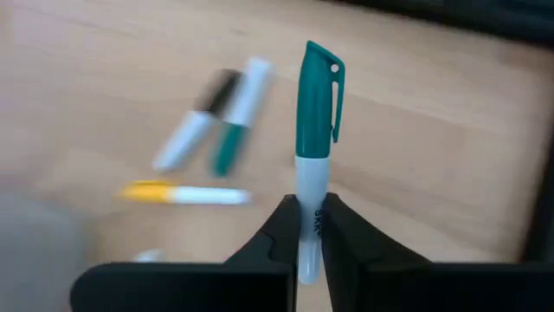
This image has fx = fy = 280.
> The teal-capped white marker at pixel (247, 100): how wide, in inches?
0.8 inches
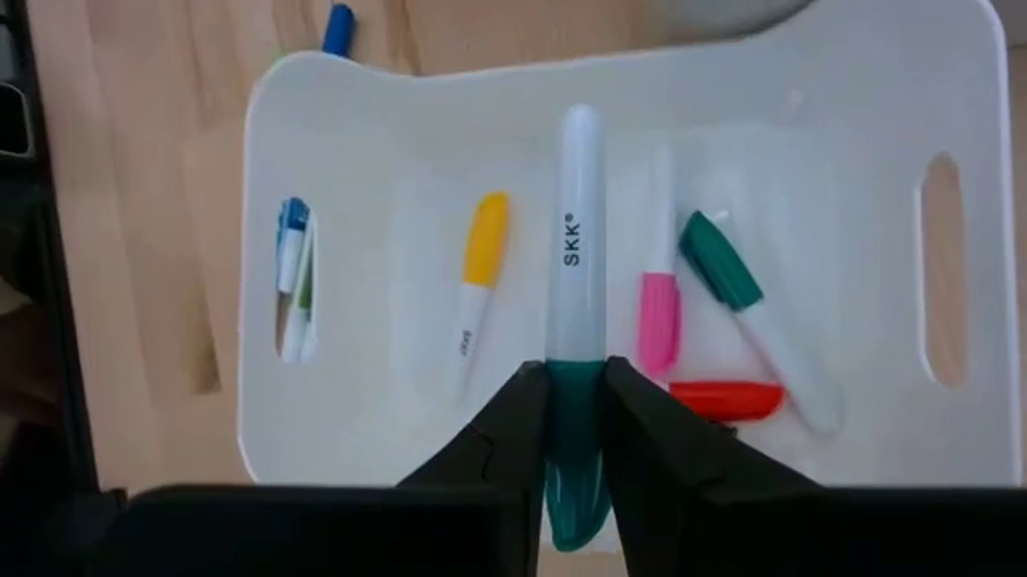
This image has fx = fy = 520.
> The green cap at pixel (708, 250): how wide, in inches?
0.6 inches
